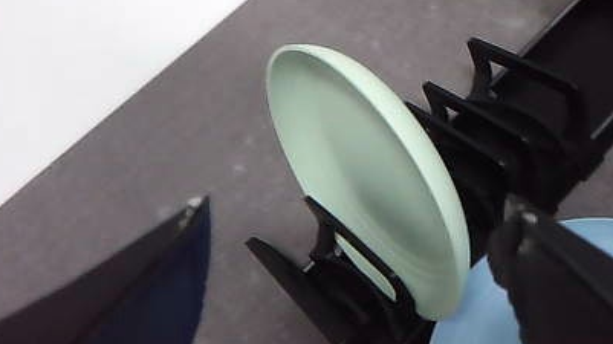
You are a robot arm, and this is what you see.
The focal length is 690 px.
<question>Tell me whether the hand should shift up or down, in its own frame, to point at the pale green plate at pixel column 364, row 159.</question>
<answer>Down.</answer>
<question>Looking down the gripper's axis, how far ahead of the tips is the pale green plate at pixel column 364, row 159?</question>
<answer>32.2 cm.</answer>
